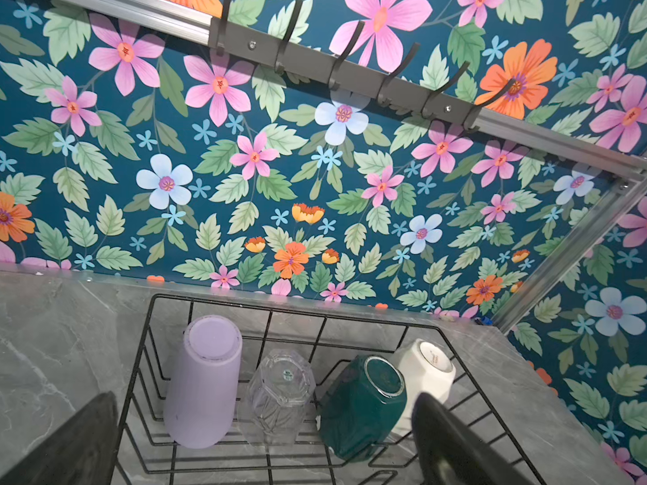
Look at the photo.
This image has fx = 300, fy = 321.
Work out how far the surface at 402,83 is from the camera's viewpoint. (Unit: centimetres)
Roughly 43.5 cm
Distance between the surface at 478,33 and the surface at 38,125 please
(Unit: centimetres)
Roughly 62.8 cm
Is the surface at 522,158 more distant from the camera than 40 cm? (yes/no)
Yes
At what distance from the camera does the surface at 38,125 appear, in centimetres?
Roughly 34.7 cm
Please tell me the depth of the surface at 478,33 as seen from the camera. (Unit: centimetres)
Roughly 46.7 cm
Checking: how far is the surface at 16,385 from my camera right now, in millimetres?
Roughly 297 mm
